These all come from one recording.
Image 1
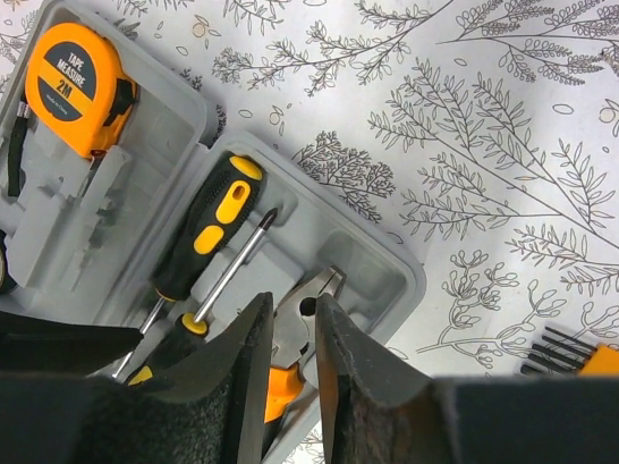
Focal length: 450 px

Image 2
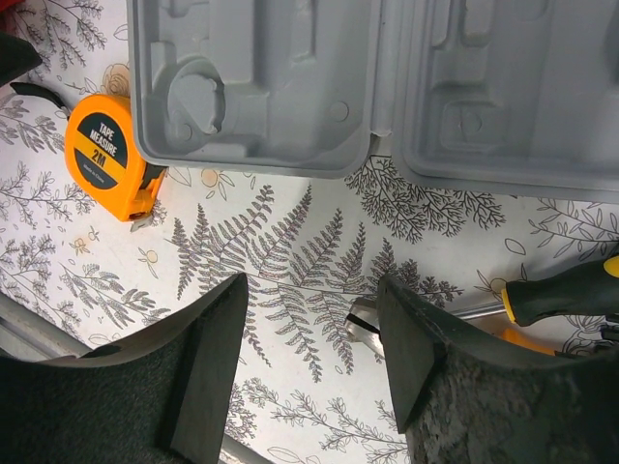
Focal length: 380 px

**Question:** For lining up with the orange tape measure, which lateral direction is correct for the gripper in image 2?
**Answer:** left

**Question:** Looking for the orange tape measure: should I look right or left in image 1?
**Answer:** left

